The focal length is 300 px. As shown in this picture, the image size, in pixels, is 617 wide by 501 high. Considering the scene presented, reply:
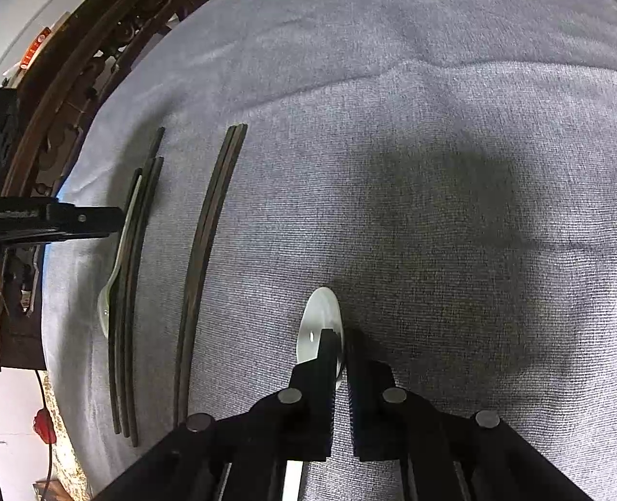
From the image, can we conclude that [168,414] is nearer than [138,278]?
Yes

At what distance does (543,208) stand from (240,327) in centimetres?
15.5

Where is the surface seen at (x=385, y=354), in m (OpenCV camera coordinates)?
(0.031, 0.042, 0.112)

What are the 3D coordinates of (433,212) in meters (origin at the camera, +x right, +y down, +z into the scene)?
(0.053, -0.016, 0.117)

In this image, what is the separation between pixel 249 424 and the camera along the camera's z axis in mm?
64

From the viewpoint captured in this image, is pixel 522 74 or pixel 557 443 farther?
pixel 522 74

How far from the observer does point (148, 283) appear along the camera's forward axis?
0.629 ft

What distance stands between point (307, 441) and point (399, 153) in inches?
4.86

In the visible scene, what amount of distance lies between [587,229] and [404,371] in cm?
10.1

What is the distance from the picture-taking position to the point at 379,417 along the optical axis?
0.070 m

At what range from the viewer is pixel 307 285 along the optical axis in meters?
0.135

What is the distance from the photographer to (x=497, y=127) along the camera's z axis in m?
0.111

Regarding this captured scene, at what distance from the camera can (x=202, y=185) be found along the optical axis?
0.187 m

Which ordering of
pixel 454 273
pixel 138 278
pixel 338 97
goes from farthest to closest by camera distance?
1. pixel 138 278
2. pixel 338 97
3. pixel 454 273

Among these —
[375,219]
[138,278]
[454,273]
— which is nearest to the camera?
[454,273]

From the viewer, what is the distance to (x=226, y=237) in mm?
165

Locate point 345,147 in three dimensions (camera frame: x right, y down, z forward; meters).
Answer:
(0.018, -0.053, 0.144)

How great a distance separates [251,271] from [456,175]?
110 millimetres

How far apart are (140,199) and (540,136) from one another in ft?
0.929

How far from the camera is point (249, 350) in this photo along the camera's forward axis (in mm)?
141

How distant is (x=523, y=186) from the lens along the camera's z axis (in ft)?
0.331

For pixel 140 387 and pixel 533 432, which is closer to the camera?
pixel 533 432
